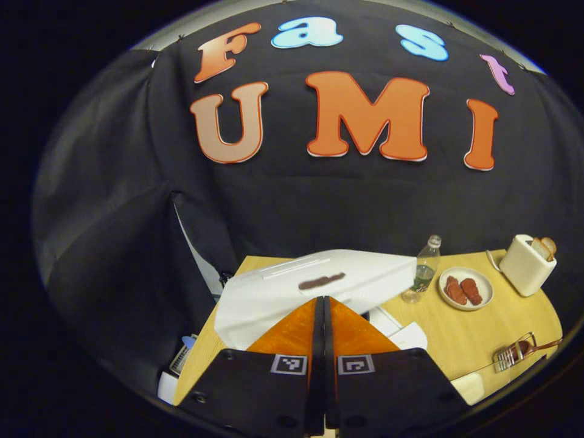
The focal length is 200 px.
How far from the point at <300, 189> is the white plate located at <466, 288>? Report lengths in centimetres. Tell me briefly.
Around 63.1 cm, point to point.

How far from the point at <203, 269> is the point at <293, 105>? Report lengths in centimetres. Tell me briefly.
Around 101.1 cm, point to point.

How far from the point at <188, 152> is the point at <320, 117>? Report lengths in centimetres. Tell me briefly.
Around 56.1 cm, point to point.

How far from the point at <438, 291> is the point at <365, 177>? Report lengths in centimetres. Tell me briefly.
Around 45.9 cm, point to point.

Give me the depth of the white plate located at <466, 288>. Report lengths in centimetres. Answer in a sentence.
The white plate located at <466, 288> sits about 36.1 cm away.

